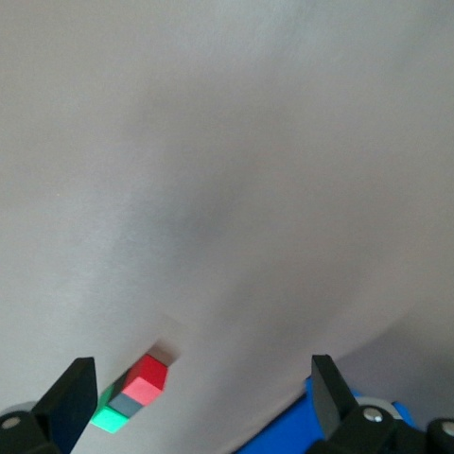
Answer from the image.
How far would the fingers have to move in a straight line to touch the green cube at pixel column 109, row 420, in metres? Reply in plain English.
The gap from the gripper tips to the green cube at pixel column 109, row 420 is around 0.349 m.
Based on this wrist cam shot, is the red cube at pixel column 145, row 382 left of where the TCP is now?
yes
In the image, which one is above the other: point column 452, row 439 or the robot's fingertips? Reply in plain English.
In the image, the robot's fingertips are above point column 452, row 439.
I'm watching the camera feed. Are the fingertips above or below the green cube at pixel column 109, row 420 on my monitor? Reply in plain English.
The fingertips appear above the green cube at pixel column 109, row 420 in the picture.
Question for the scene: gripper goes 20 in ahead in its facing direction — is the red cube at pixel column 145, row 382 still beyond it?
no
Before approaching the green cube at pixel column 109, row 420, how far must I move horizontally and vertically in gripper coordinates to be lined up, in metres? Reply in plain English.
In gripper coordinates, pointing the fingers straight at the green cube at pixel column 109, row 420 calls for a shift of 0.130 m to the left and 0.202 m down.
